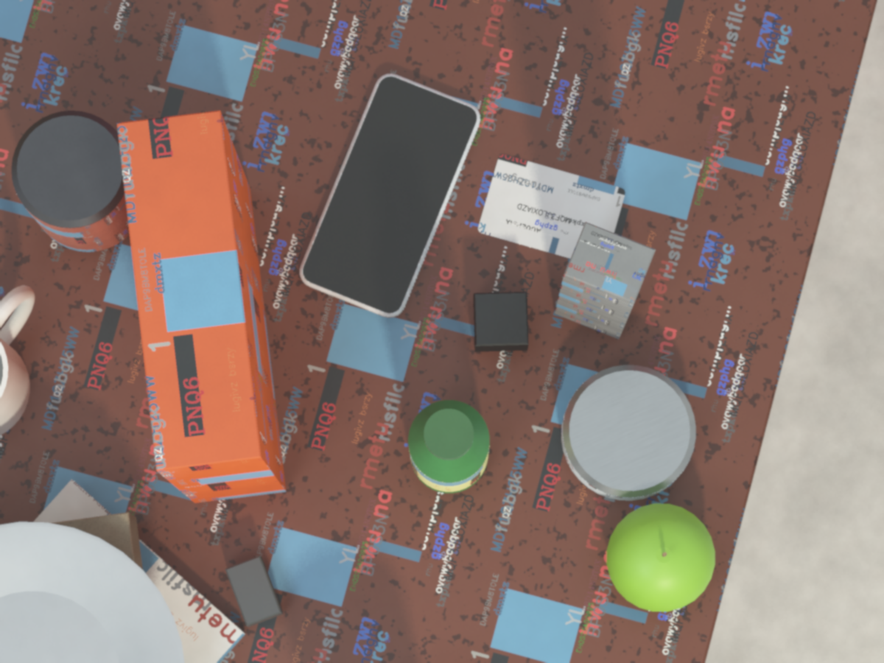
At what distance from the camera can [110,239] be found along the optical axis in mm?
2061

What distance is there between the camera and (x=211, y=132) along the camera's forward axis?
182.5cm

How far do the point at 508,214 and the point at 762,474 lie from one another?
787 mm

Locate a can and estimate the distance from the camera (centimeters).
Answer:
(628, 432), 203.9 centimeters

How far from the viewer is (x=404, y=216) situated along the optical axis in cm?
208.3

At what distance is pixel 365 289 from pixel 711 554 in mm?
282

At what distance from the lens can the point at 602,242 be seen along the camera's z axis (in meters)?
1.903

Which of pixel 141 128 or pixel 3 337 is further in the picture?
pixel 3 337

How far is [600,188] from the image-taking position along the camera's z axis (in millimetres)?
2092

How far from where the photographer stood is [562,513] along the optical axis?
206.8 cm

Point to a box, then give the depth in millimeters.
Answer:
(602, 280), 1900 millimeters

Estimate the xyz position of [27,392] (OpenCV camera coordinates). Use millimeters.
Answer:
(-268, 39, 2069)

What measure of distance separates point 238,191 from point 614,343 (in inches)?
11.64

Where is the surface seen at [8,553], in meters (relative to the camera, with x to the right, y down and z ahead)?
(-0.269, 0.138, 1.987)

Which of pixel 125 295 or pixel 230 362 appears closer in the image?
pixel 230 362

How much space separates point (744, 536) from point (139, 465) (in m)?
0.871

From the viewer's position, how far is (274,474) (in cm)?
193.7

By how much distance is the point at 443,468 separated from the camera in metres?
1.949
